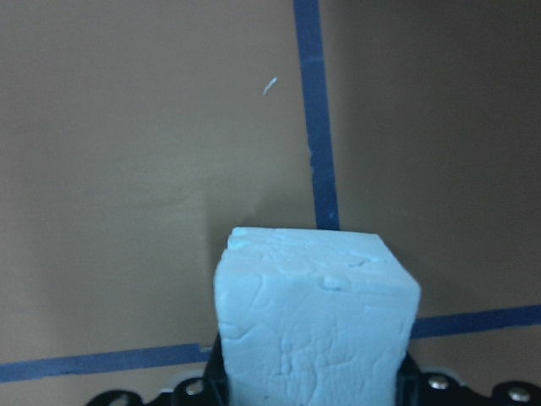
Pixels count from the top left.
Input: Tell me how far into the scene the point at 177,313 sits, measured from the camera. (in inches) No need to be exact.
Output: That's 7 inches.
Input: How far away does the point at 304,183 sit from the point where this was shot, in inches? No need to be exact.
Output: Depth: 7 inches.
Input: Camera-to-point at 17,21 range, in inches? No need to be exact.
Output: Its depth is about 6 inches.
